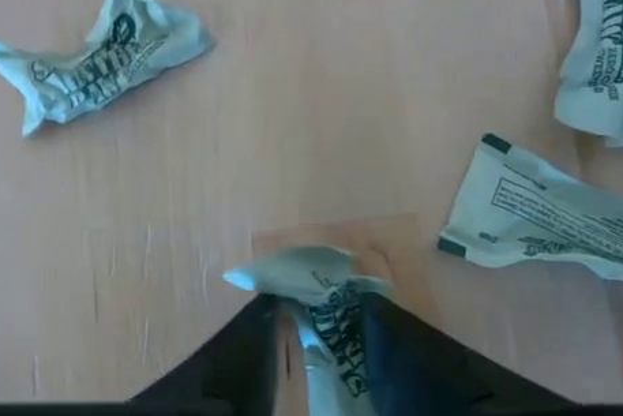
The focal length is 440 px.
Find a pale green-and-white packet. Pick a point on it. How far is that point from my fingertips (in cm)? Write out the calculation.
Where the fingertips would meet: pixel (321, 312), depth ≈ 11.0 cm
Pale green-and-white packet: pixel (147, 37), depth ≈ 11.2 cm
Ahead = object depth - fingertip depth = 11.2 - 11.0 = 0.2 cm
Right of the fingertips ≈ -4.4 cm
Down from the fingertips ≈ -6.9 cm
Total distance = √(ahead² + right² + down²) = √(0.2² + (-4.4)² + (-6.9)²) = 8.2 cm
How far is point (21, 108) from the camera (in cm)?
11.6
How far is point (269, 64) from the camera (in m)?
0.12
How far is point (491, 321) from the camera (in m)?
0.11
